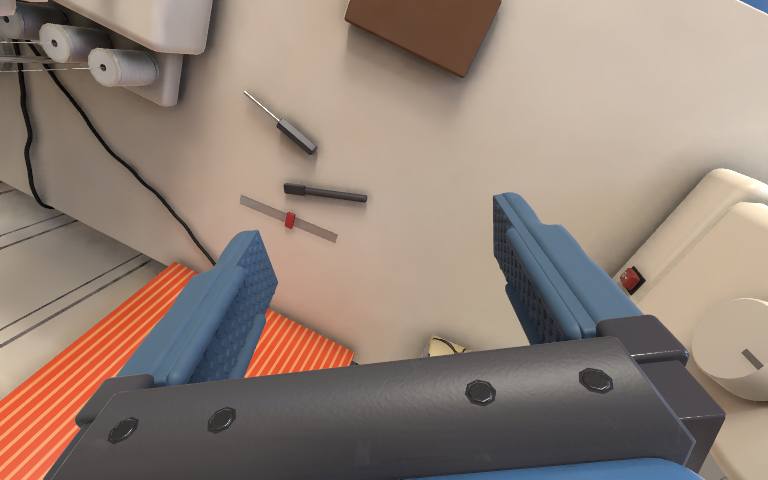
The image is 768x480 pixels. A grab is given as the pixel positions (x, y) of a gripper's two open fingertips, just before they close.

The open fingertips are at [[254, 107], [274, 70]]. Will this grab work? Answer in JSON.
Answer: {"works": false, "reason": "off_balance"}

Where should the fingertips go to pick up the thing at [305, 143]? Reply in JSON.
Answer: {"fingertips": [[276, 132], [289, 110]]}

